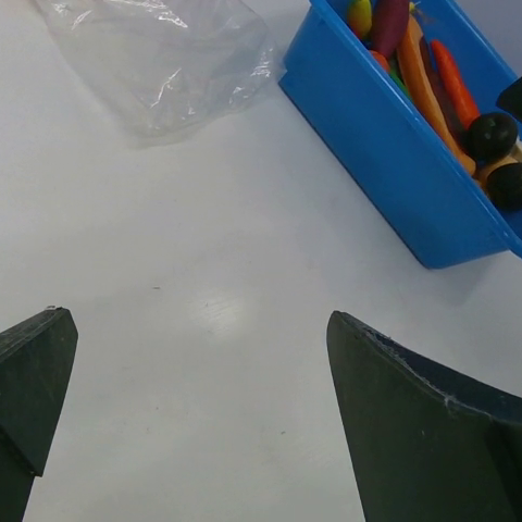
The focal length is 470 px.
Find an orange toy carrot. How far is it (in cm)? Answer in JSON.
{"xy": [465, 106], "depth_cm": 68.3}
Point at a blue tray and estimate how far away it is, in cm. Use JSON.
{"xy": [369, 124], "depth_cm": 55.0}
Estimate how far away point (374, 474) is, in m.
0.106
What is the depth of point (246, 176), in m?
0.524
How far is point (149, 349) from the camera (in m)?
0.393
